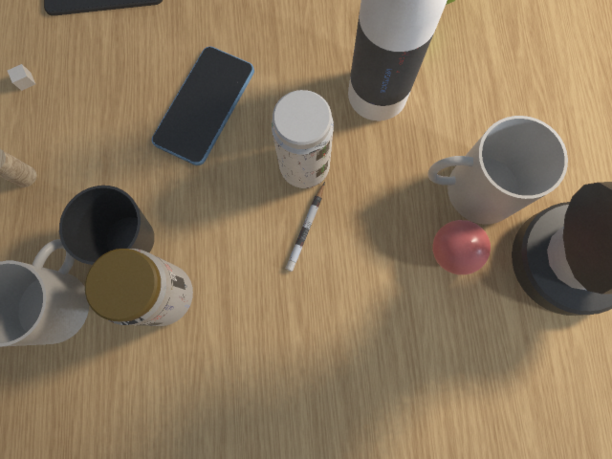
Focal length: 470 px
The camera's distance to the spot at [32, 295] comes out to 21.6 inches.
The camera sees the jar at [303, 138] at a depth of 17.4 inches.
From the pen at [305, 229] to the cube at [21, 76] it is 16.1 inches.
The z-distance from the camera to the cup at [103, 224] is 21.7 inches.
